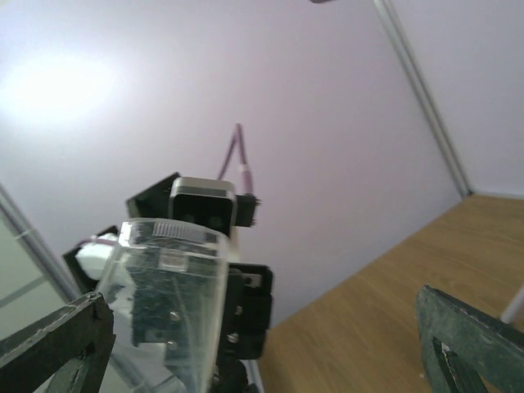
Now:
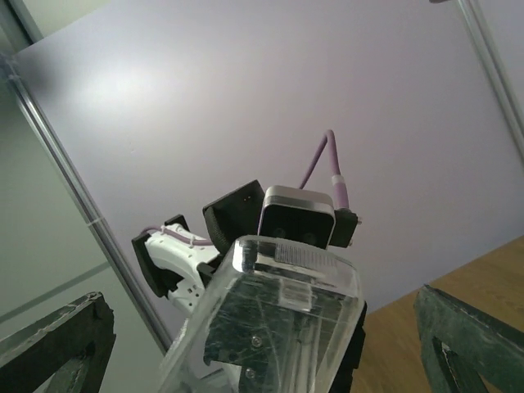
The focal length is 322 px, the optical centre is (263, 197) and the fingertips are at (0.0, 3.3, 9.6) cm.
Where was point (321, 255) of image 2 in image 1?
[193, 228]
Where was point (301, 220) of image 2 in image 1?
[207, 206]
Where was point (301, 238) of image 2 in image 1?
[207, 221]
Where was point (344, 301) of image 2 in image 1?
[213, 261]
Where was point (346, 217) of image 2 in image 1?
[247, 200]
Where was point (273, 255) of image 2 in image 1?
[151, 230]
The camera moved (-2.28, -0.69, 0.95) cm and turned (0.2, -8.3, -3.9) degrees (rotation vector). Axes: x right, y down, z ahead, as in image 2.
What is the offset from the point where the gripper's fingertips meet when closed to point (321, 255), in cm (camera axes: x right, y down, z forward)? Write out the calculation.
In image 1: (193, 228)
Lens distortion: small
Corrected for the turn = (193, 228) rotated by (-0.2, 8.3, 3.9) degrees = (239, 225)
Disparity in x = 239 - 321 = -82 px
Pixels from centre = 239 - 263 = -24 px
Depth = (focal length × move right - pixels from centre × move ahead) / disparity = (322 × (-2.28) - (-24) × 0.95) / (-82) = (-734.16 - (-22.8)) / (-82) = -711.36 / (-82) = 8.7 cm
Right of the camera = (x - centre x) × depth / focal length = (321 - 263) × 8.7 / 322 = 1.6 cm
Down from the camera = (y - centre y) × depth / focal length = (255 - 197) × 8.7 / 322 = 1.6 cm
Offset = (right, down, depth) - fingertips = (1.6, 1.6, 8.7) - (0.0, 3.3, 9.6) = (1.6, -1.7, -0.9) cm
Between the fingers? no
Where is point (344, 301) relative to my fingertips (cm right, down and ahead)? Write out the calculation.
In image 1: (213, 261)
Lens distortion: small
Corrected for the turn = (213, 261) rotated by (-0.2, 8.3, 3.9) degrees = (256, 259)
Disparity in x = 256 - 344 = -88 px
Pixels from centre = 256 - 263 = -7 px
Depth = (focal length × move right - pixels from centre × move ahead) / disparity = (322 × (-2.28) - (-7) × 0.95) / (-88) = (-734.16 - (-6.65)) / (-88) = -727.51 / (-88) = 8.3 cm
Right of the camera = (x - centre x) × depth / focal length = (344 - 263) × 8.3 / 322 = 2.1 cm
Down from the camera = (y - centre y) × depth / focal length = (301 - 197) × 8.3 / 322 = 2.7 cm
Offset = (right, down, depth) - fingertips = (2.1, 2.7, 8.3) - (0.0, 3.3, 9.6) = (2.1, -0.6, -1.3) cm
Between the fingers? maybe
